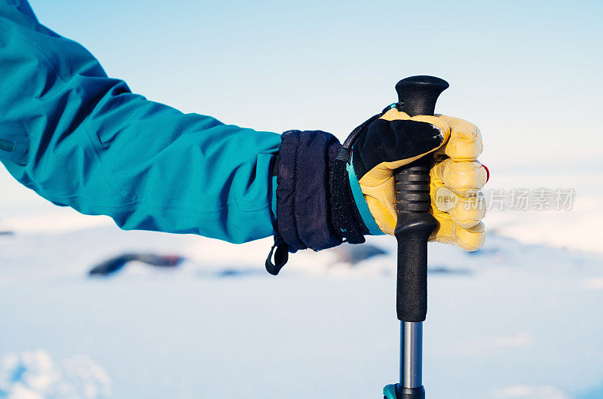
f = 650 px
Question: What's the 3D distance the black foam pole grip at (414,205) to the pole grip top knob at (420,94)? Measure in metres. Use a full sentence.
Answer: The actual distance between the black foam pole grip at (414,205) and the pole grip top knob at (420,94) is close to 0.080 meters.

Question: At what distance from the camera does the black foam pole grip at (414,205) appear? Measure in metres. Use a full sentence.
Answer: Relative to the camera, the black foam pole grip at (414,205) sits at a depth of 0.478 meters.

Question: Is the glove at (367,183) at less than 0.35 meters from the camera? Yes or no?
Answer: No.

Question: At what distance from the camera does the silver metal pole shaft at (411,354) appear? Measure in metres. Use a full sentence.
Answer: The range from the camera to the silver metal pole shaft at (411,354) is 0.498 meters.

Question: What is the depth value of the navy blue glove cuff at (311,197)? Measure in metres. Use a full sentence.
Answer: The navy blue glove cuff at (311,197) appears at a camera distance of 0.527 meters.

Question: At what distance from the camera does the pole grip top knob at (420,94) appear? Measure in metres. Use a full sentence.
Answer: The pole grip top knob at (420,94) lies at roughly 0.466 meters from the camera.

Question: pixel (413,127) further from lens than pixel (295,204)
Yes or no?
Answer: No.

Question: Please report the distance between the lens and pixel (278,188). Measure in metres. Use a full sentence.
Answer: Relative to the camera, pixel (278,188) sits at a depth of 0.531 meters.

